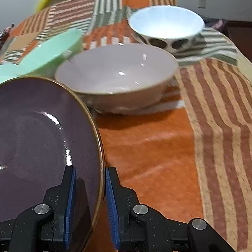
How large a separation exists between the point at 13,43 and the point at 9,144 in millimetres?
640

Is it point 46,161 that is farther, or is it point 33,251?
point 46,161

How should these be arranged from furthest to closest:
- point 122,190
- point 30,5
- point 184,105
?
1. point 30,5
2. point 184,105
3. point 122,190

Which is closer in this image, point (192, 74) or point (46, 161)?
point (46, 161)

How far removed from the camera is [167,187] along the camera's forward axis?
0.179 meters

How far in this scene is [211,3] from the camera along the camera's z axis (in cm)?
142.8

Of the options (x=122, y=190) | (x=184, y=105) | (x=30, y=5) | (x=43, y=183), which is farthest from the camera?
(x=30, y=5)

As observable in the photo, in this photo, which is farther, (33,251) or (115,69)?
(115,69)

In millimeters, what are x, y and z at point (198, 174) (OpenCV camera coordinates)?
(75, 48, 183)

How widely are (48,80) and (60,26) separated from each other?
22.38 inches

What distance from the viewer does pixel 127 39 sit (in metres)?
0.360

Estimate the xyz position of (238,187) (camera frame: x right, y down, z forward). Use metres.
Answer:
(0.117, 0.060, 0.163)

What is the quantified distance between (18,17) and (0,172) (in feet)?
5.207

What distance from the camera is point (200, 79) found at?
26.1 centimetres

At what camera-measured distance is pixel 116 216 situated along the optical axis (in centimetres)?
7.7

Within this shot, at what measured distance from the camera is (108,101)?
0.193m

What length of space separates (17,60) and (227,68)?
52.2 cm

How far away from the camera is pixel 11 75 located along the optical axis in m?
0.370

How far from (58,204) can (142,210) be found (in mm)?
38

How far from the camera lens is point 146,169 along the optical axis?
19.5 cm

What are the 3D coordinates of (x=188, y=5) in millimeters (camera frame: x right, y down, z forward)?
(623, -1062, 1427)

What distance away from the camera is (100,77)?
281 millimetres

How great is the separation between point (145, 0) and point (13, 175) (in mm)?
728
